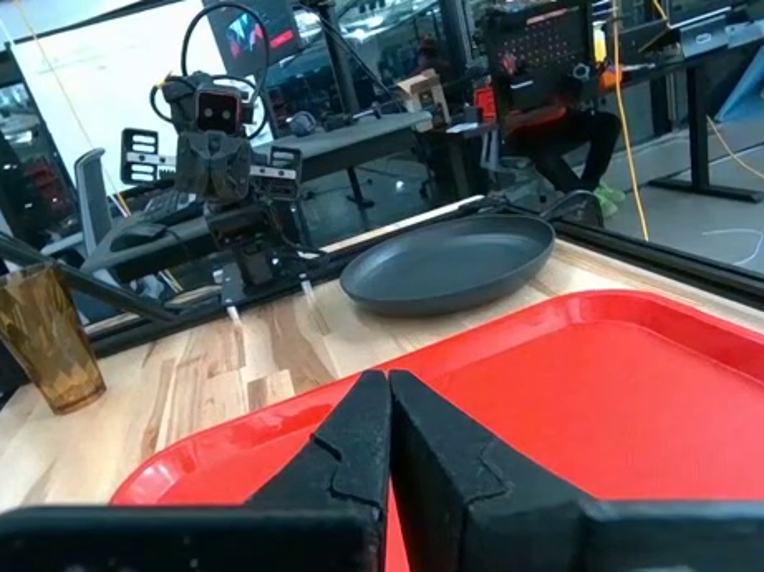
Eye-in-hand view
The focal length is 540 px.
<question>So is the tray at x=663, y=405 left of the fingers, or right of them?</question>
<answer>Right</answer>
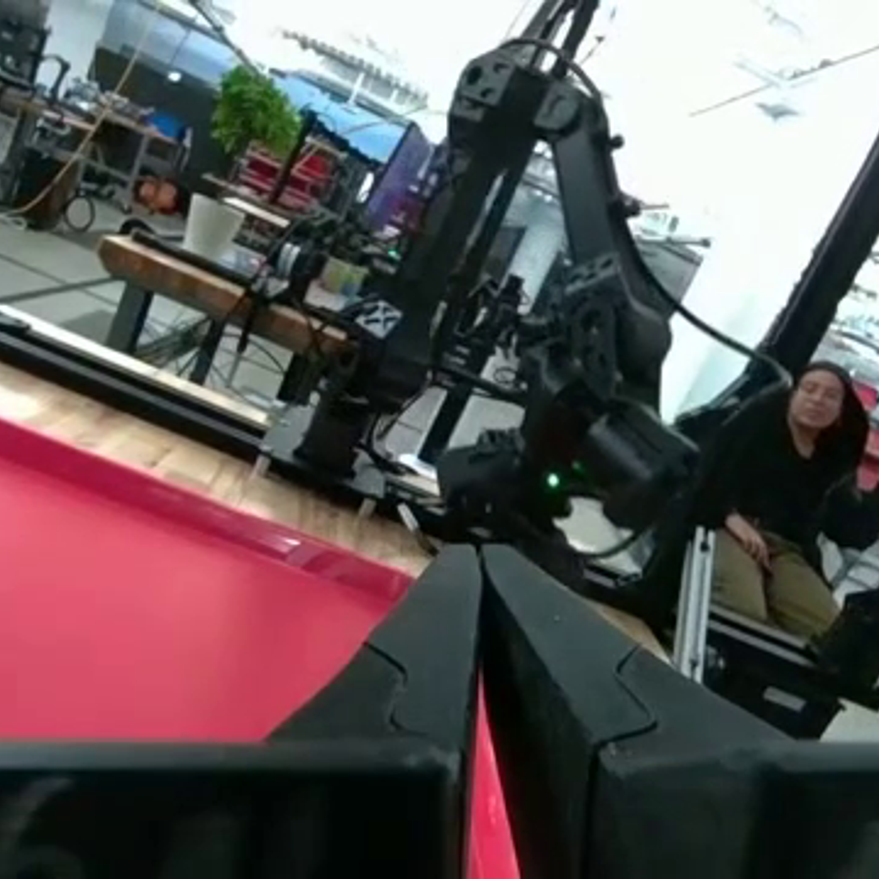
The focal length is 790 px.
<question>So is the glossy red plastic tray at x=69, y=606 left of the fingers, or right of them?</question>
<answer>Left</answer>
